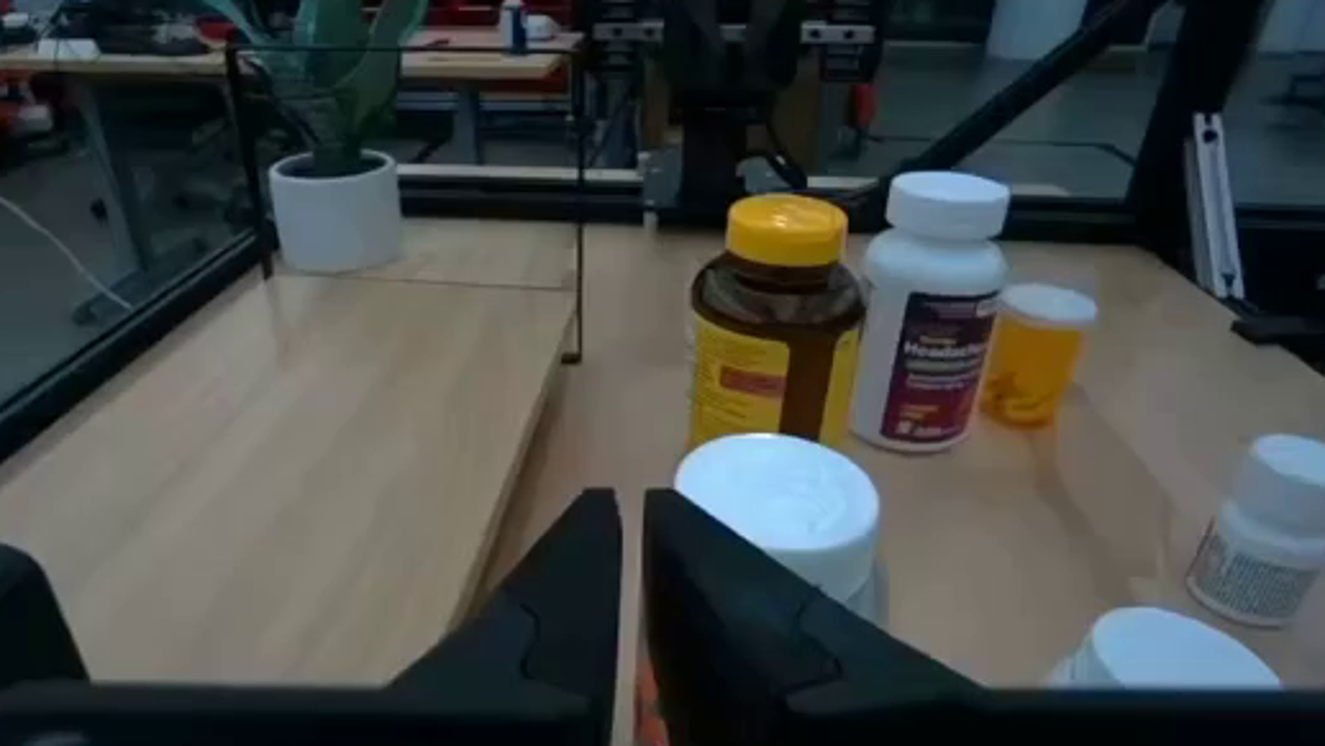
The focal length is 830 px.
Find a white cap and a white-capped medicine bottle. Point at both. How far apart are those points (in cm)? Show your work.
White cap: at (770, 483), depth ≈ 20.4 cm
White-capped medicine bottle: at (934, 262), depth ≈ 37.8 cm
Offset in the image plane ≈ 14.3 cm
Depth offset = 37.8 - 20.4 = 17.4 cm
Straight-line distance = √(offset in the image plane² + depth offset²) = √(14.3² + 17.4²) = 22.5 cm
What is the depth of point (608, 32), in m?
0.523
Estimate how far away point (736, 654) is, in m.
0.068
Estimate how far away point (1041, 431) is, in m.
0.443
